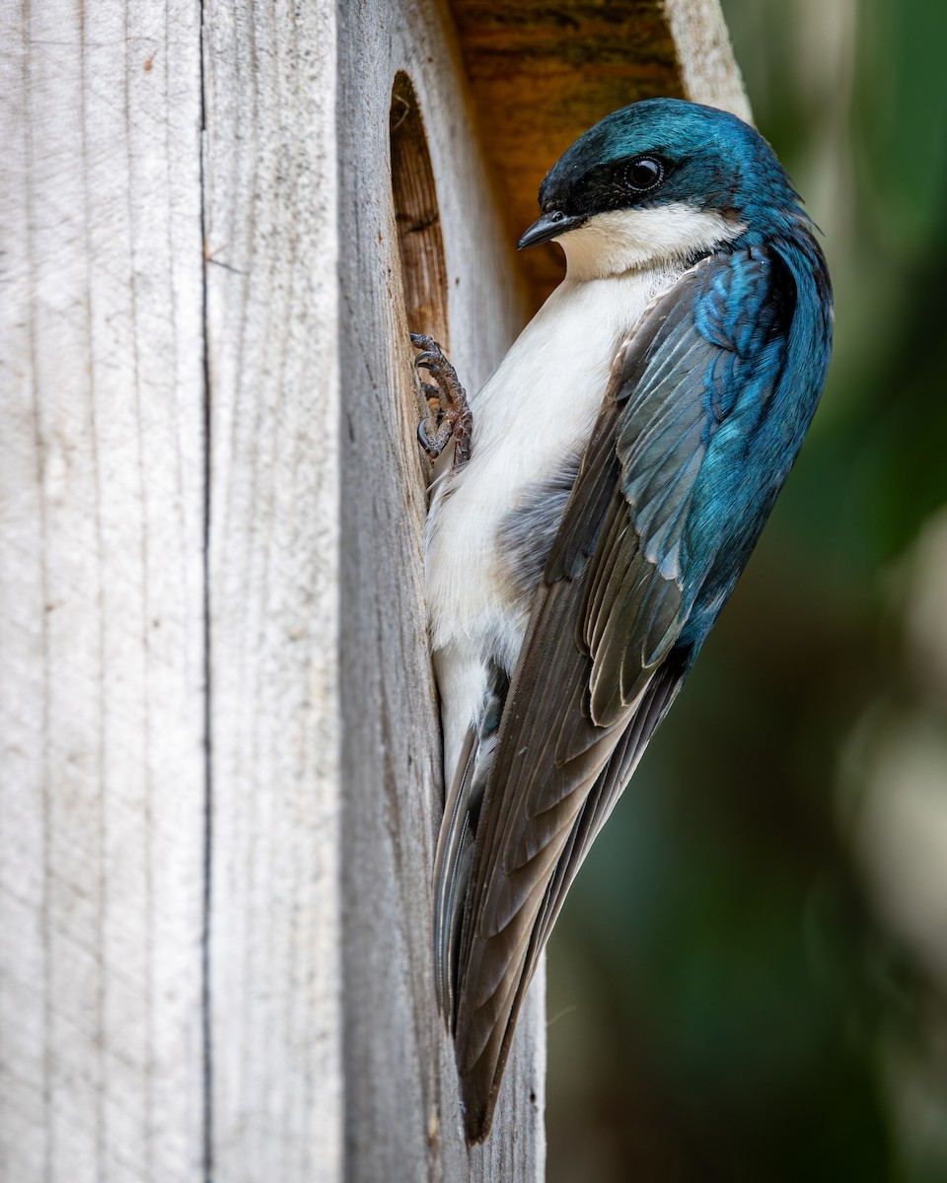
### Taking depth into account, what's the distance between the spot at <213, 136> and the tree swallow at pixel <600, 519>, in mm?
70 mm

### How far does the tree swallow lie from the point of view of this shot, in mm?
269 mm

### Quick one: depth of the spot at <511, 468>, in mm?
280 mm

